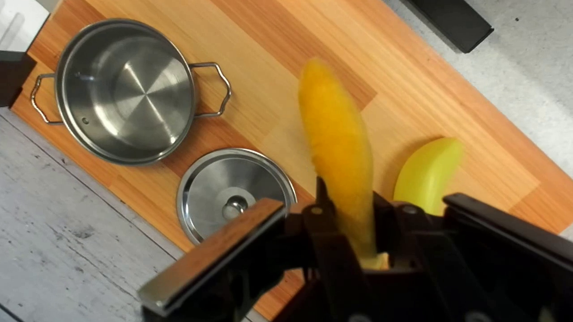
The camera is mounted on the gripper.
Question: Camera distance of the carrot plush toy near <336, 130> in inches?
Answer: ~6.1 in.

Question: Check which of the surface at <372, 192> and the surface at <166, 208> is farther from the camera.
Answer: The surface at <166, 208>.

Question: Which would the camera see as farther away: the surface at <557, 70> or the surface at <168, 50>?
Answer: The surface at <557, 70>.

